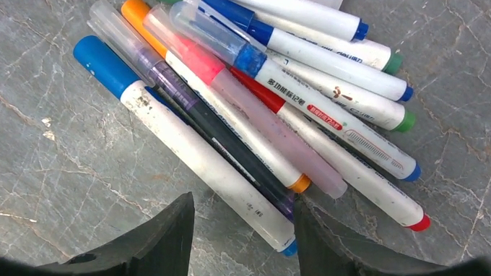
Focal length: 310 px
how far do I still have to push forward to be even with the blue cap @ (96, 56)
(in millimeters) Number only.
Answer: 50
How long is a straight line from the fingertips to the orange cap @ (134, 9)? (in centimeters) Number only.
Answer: 10.2
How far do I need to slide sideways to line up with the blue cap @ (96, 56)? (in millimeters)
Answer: 69 to the left
